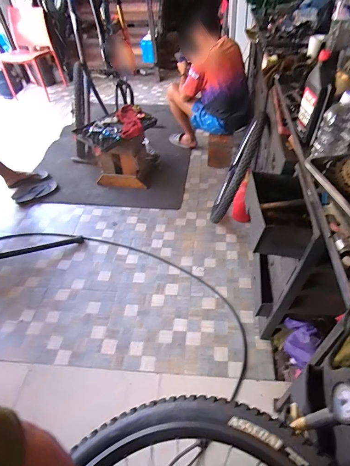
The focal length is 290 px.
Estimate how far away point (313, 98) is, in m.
0.89
